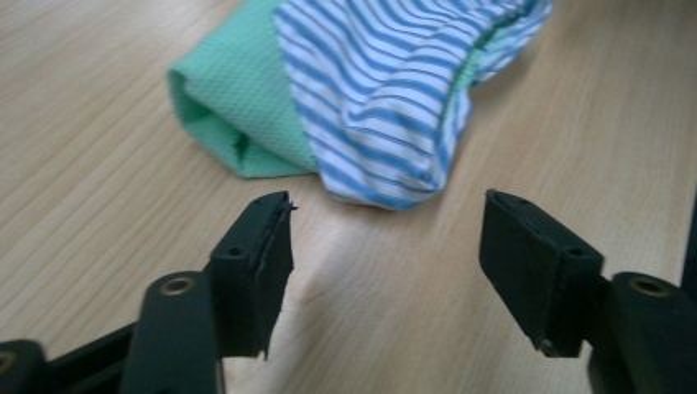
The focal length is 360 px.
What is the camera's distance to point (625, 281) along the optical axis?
6.5 centimetres

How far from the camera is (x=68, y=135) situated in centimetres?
16.7

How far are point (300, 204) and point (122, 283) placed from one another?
0.075 metres

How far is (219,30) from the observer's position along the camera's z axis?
0.144m

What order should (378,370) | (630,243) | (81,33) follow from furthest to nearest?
(81,33) → (630,243) → (378,370)

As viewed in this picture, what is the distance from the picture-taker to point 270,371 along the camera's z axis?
0.125 meters

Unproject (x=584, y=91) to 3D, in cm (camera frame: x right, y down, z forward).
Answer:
(12.2, -5.5, 18.3)

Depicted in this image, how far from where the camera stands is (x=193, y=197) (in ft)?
0.505

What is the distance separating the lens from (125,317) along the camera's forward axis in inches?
5.21

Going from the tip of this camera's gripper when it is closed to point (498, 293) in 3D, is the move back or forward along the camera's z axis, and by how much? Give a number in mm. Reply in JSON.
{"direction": "back", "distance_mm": 21}

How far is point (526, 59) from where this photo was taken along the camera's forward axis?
19.2cm

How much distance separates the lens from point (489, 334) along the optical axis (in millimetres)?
132

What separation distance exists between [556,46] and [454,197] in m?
0.116

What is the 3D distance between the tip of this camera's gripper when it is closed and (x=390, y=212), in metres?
0.040

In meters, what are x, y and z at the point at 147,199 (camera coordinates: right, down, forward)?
(-0.087, 0.001, 0.153)

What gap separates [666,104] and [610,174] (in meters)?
0.058

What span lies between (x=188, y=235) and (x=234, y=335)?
0.087 metres

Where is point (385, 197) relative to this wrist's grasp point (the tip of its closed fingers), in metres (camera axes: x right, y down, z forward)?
(0.005, -0.007, 0.027)

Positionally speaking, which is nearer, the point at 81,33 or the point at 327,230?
the point at 327,230

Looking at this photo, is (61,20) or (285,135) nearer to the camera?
(285,135)

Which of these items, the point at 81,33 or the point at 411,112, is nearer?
the point at 411,112

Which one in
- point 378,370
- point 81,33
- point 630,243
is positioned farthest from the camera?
point 81,33

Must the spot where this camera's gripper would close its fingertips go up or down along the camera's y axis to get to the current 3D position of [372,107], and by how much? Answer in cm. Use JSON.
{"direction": "up", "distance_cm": 4.3}

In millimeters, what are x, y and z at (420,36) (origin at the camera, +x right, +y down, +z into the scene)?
(35, -80, 177)

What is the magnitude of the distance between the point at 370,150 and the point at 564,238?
0.078 m

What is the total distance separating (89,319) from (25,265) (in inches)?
1.48

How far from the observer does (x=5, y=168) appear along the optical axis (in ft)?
0.521
